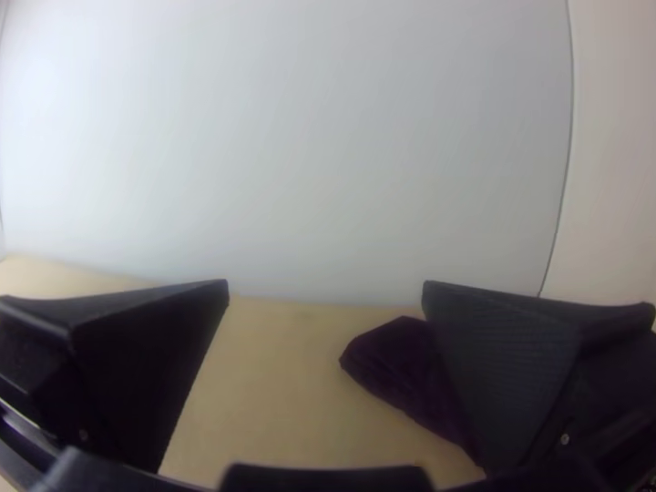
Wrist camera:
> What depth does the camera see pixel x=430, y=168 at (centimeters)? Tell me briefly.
It's 59.9 cm away.
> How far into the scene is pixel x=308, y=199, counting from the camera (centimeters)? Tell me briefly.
62.9 cm, roughly.
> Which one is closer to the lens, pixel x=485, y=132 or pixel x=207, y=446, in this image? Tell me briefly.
pixel x=207, y=446
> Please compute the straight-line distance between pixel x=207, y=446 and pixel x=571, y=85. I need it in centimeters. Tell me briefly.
Roughly 96.0 cm in a straight line.
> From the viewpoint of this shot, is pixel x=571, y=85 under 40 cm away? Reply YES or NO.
NO
